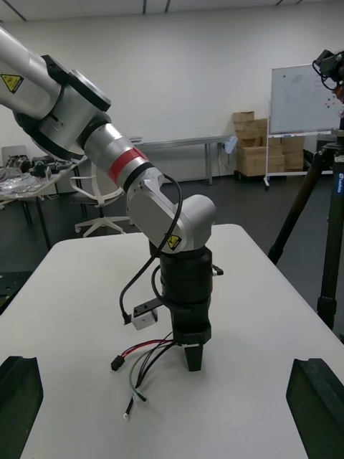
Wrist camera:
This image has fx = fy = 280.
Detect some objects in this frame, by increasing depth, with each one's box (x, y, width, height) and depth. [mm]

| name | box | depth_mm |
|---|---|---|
| cluttered desk | [0, 155, 87, 95] | 2824 |
| white office chair | [70, 164, 60, 73] | 2980 |
| whiteboard | [269, 65, 73, 69] | 4228 |
| cardboard box | [262, 133, 19, 14] | 4782 |
| cardboard box | [238, 146, 44, 12] | 4838 |
| cardboard box | [232, 111, 22, 12] | 4843 |
| cardboard box | [281, 137, 24, 15] | 4865 |
| cardboard box | [254, 118, 13, 12] | 4891 |
| cardboard box | [234, 121, 22, 11] | 4897 |
| cardboard box | [236, 154, 49, 22] | 4911 |
| cardboard box | [257, 128, 10, 18] | 4940 |
| cardboard box | [236, 130, 25, 10] | 4952 |
| long grey table | [138, 136, 92, 48] | 4961 |
| cardboard box | [283, 151, 21, 20] | 4962 |
| cardboard box | [236, 137, 26, 11] | 5024 |

